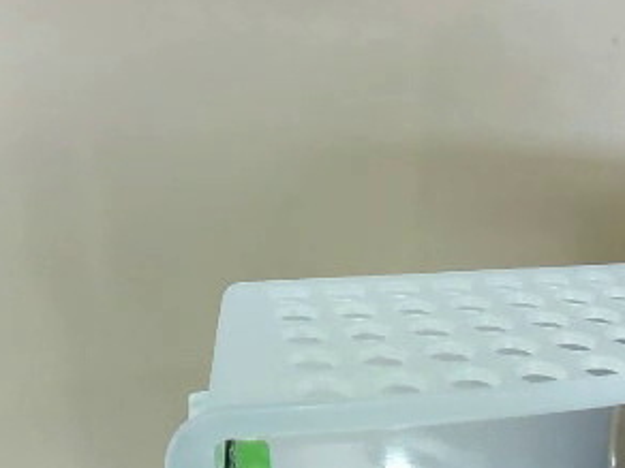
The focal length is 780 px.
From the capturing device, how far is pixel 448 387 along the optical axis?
0.360 ft

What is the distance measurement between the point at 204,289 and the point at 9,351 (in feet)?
0.244

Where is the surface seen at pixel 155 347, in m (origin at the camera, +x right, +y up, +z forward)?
(-0.050, -0.036, 0.243)

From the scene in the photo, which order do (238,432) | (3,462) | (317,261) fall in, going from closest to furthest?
(238,432)
(317,261)
(3,462)

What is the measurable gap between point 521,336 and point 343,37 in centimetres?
11.4

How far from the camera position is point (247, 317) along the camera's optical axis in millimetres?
140

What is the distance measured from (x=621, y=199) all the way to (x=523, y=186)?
0.101 feet

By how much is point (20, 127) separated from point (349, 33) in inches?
4.08

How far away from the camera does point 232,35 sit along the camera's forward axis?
214 millimetres

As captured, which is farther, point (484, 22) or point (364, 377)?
point (484, 22)

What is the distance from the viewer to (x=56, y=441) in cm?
25.7

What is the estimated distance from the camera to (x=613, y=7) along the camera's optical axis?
20.4cm

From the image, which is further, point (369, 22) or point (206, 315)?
point (206, 315)

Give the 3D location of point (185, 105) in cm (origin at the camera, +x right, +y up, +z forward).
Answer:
(-3.6, 3.7, 22.1)

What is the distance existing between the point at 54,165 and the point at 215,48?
6.2cm

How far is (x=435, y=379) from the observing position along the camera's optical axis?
0.369 ft

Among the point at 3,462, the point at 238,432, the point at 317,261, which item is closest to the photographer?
the point at 238,432

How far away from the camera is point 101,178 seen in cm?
22.9

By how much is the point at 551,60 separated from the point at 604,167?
0.114 feet

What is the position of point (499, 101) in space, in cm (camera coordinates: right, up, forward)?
(5.3, 3.7, 21.4)

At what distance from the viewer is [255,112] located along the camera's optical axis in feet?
0.721

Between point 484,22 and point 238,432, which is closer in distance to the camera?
point 238,432

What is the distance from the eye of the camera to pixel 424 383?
0.366 feet
